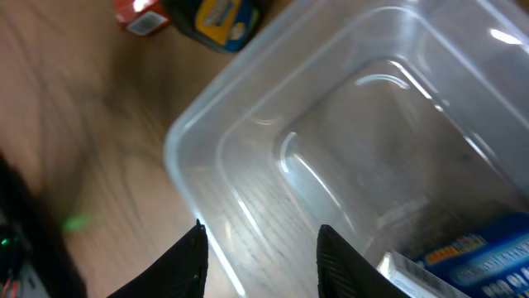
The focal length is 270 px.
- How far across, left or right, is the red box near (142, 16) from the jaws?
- left 10.5 centimeters
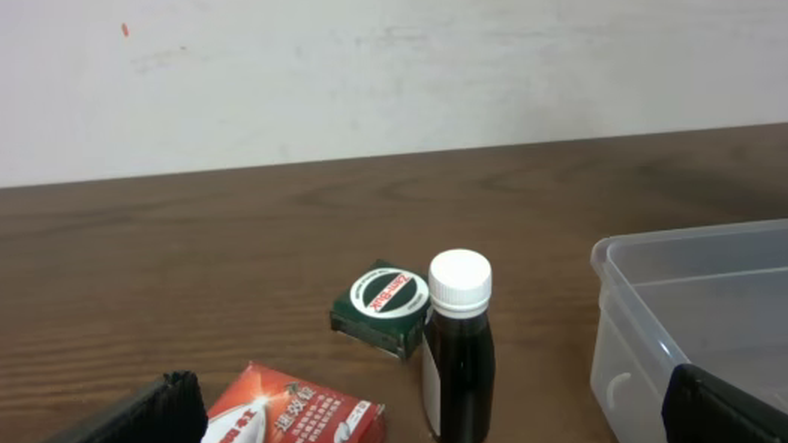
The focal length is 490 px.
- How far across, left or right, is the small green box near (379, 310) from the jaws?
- left 2.9 centimeters
